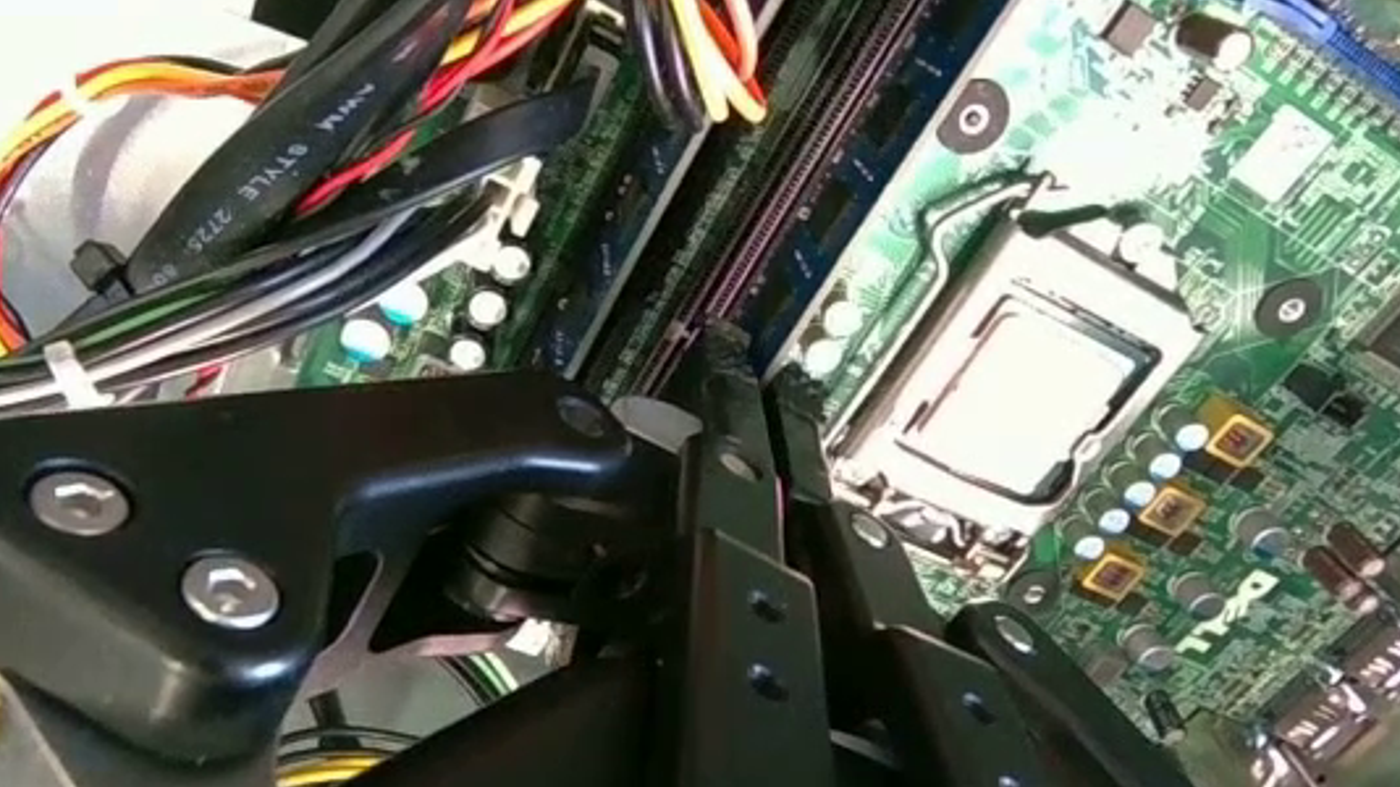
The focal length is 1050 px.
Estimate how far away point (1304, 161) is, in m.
0.172
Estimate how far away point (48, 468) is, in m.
0.074
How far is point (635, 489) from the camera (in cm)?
11.7
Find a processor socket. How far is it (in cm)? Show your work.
Location: (1050, 344)
Endpoints: (924, 505), (1117, 263)
Size in pixels = √((1117 - 924)² + (505 - 263)²) = 310 px
Physical size ≈ 5.5 cm
Depth = focal length × physical size / size in pixels = 1050 × 5.5 / 310 = 18.6 cm
